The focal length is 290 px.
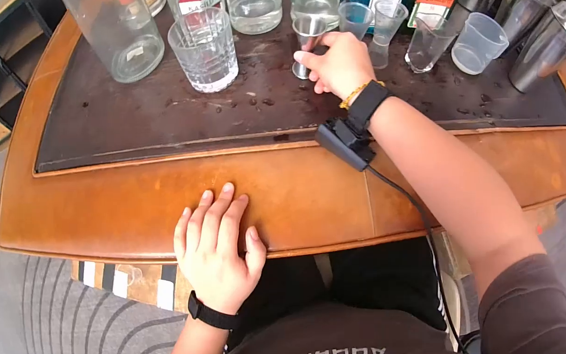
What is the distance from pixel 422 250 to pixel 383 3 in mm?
427

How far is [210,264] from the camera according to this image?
0.281 metres

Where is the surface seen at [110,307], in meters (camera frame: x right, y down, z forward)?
(-0.822, 0.603, 1.054)

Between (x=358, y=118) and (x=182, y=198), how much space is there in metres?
0.223

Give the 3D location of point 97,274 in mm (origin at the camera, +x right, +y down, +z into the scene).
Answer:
(-638, 331, 778)

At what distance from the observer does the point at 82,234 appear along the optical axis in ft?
1.080

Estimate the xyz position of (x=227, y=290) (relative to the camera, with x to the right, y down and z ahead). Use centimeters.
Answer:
(-6.3, 12.3, 28.8)

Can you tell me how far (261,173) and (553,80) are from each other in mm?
651

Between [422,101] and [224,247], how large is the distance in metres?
0.347

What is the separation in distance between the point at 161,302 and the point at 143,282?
0.268ft

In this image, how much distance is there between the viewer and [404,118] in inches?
10.06

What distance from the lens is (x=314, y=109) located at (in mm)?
375

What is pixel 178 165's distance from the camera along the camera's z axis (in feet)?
1.153

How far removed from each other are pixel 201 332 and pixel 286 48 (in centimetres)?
41.9

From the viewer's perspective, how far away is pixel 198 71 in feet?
1.139

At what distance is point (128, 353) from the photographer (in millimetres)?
945

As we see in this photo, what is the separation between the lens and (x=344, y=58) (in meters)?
0.290

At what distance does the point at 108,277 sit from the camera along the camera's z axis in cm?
77.2
